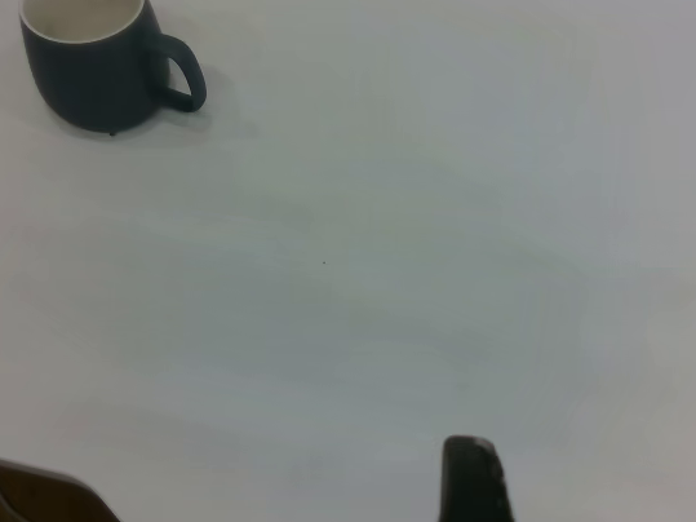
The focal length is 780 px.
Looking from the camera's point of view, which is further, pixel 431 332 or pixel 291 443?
pixel 431 332

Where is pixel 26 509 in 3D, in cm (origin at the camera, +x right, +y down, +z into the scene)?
(-49.2, 38.1, 120.3)

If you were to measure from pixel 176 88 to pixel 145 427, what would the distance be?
0.255 metres

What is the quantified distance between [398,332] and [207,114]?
0.226m

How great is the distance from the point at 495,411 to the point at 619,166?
8.57 inches

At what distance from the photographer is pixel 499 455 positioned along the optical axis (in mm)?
468

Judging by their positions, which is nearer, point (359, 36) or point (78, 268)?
point (78, 268)

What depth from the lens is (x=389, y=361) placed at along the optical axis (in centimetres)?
49.6

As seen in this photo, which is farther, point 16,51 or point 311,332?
point 16,51

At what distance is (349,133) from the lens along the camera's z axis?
588 millimetres

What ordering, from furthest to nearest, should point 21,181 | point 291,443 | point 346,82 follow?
1. point 346,82
2. point 21,181
3. point 291,443

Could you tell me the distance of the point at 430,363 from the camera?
0.496 m

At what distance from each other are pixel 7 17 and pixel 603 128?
0.476m

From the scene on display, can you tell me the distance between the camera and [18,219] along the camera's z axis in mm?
541

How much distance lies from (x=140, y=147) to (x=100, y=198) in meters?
0.050

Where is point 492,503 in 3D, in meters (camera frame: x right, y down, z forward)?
(0.019, 0.031, 0.102)

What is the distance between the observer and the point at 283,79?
2.010ft

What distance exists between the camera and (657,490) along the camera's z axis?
46.0cm

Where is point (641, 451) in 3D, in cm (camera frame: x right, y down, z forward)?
(17.5, 11.4, 47.1)

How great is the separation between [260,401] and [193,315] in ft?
0.243

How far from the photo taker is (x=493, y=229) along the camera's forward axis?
549 mm

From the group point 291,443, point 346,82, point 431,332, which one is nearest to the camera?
point 291,443

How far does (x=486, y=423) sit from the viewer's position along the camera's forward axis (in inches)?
18.80
